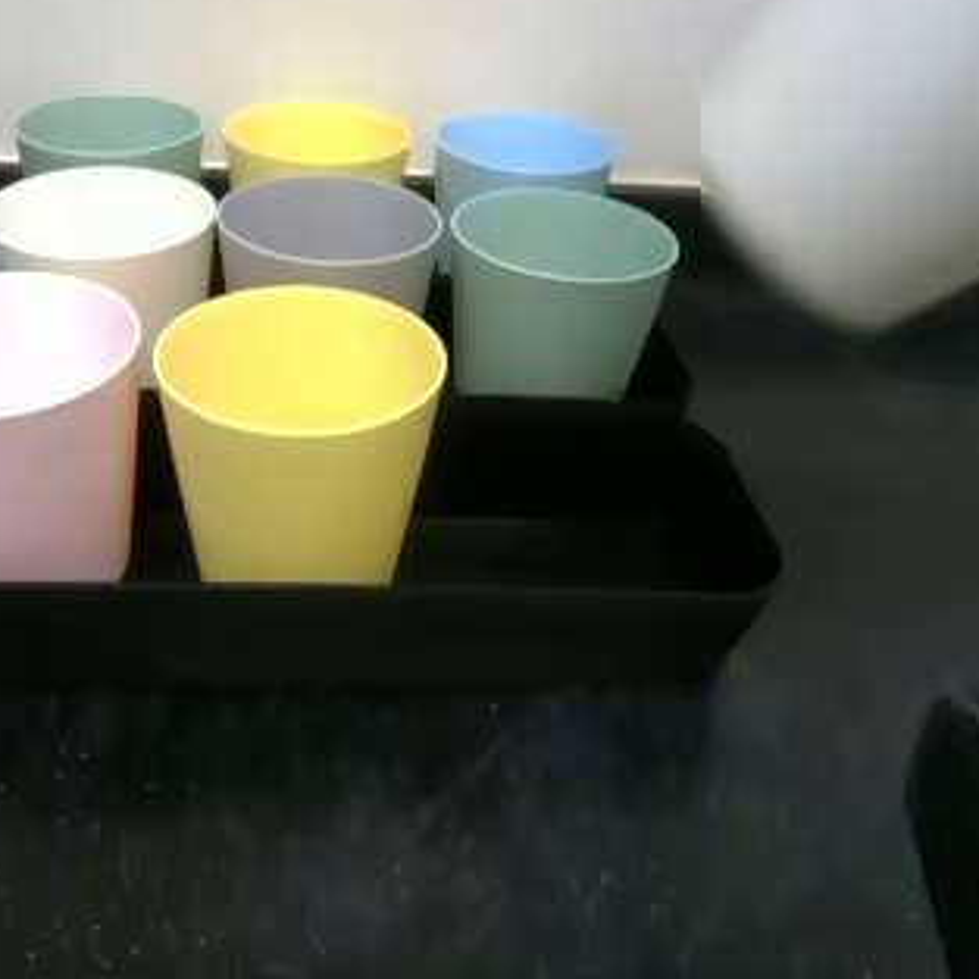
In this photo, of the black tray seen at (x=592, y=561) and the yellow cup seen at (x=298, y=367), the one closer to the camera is the yellow cup.
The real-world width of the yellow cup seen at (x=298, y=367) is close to 6 centimeters.
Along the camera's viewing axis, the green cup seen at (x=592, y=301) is 33 centimeters out.
